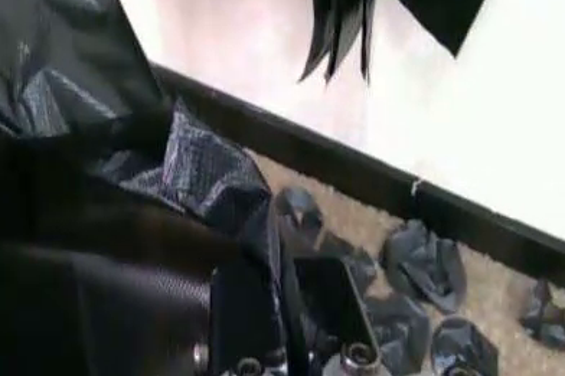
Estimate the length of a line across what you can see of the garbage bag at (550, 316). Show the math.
Actual size ≈ 4.2 cm
Edges: (528, 332), (563, 308)
Apparent size = √((563 − 528)² + (332 − 308)²) = 42 px
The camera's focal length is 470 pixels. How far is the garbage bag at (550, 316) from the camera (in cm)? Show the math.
Distance from the camera = focal length × actual size ÷ apparent size = 470 × 4.2 ÷ 42 = 47.0 cm
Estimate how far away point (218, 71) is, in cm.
51.9
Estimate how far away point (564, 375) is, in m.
0.462
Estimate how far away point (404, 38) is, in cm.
39.5
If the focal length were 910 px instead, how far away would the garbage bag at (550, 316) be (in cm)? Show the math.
Distance from the camera = focal length × actual size ÷ apparent size = 910 × 4.2 ÷ 42 = 91.0 cm
